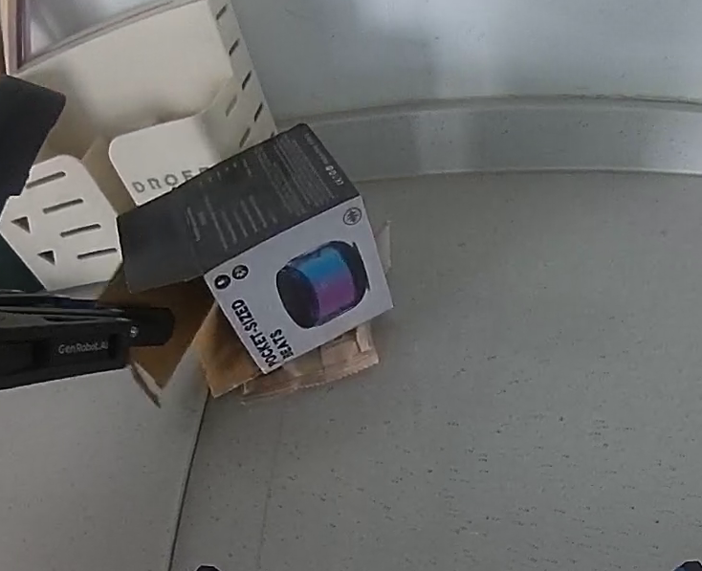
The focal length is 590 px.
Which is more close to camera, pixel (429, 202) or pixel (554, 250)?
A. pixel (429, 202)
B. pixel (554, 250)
B.
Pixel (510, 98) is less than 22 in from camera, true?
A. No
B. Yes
B.
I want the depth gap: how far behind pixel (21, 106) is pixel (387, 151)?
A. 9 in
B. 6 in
A.
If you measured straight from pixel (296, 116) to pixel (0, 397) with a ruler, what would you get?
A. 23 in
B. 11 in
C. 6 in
B.
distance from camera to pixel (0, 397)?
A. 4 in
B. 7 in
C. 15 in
C.
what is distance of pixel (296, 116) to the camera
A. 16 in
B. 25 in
A.
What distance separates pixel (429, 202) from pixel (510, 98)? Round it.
3 in
